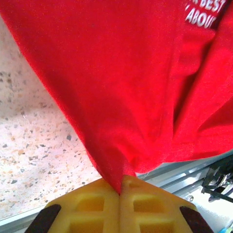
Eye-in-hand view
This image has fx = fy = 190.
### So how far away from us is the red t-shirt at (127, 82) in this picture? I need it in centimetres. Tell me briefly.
From the lens, the red t-shirt at (127, 82) is about 12.9 cm away.

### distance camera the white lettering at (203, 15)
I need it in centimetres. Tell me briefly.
Seen from the camera, the white lettering at (203, 15) lies at a depth of 14.3 cm.

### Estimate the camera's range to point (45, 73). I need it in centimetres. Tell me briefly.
Seen from the camera, point (45, 73) lies at a depth of 10.0 cm.

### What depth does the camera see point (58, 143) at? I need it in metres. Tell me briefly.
The range from the camera to point (58, 143) is 0.135 m.

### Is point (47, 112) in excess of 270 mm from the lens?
No.

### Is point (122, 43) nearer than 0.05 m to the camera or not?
No.

